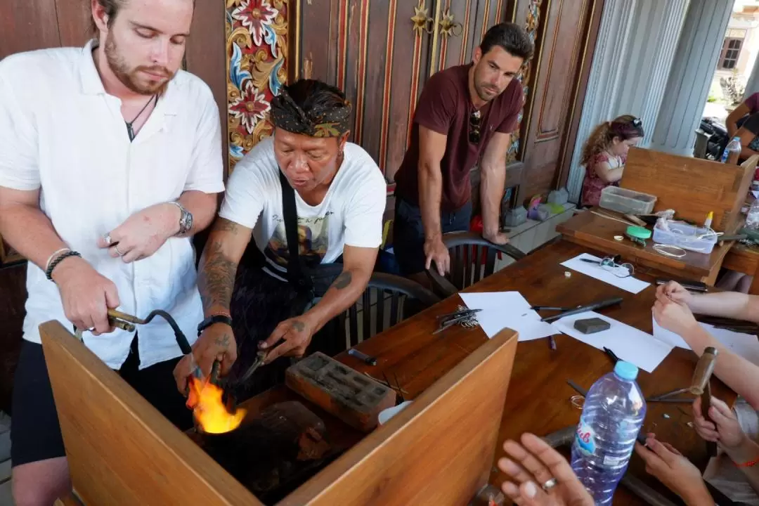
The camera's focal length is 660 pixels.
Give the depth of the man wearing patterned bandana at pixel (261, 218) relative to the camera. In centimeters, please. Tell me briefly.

That's 178 cm.

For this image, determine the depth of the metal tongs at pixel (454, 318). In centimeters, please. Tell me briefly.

It's roughly 170 cm from the lens.

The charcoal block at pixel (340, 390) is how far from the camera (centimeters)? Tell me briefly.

Maybe 132 cm.

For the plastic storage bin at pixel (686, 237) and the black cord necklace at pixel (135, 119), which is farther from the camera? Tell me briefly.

The plastic storage bin is farther.

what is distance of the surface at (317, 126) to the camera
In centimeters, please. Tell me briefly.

Close to 156 cm.

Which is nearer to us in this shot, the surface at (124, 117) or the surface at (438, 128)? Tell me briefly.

Pretty sure it's the surface at (124, 117).

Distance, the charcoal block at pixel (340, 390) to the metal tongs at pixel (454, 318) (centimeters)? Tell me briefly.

Straight line: 47 cm.

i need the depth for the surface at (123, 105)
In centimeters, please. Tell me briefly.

It's roughly 140 cm from the lens.

